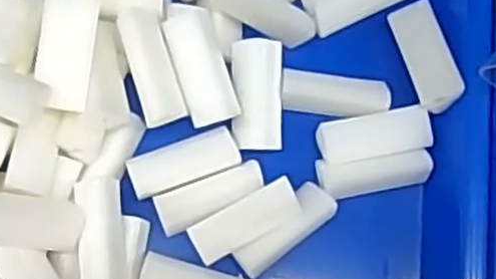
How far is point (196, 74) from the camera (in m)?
0.303
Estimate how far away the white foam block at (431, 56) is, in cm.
31.6
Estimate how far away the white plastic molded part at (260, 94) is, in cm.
31.2
